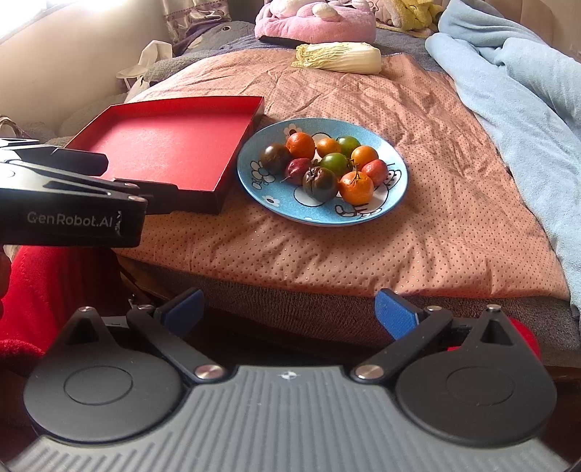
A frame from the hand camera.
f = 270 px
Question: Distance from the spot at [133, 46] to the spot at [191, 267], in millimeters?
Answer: Roughly 1618 mm.

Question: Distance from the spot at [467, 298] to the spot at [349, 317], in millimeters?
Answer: Roughly 127 mm.

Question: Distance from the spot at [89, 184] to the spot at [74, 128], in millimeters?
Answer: Roughly 1228 mm.

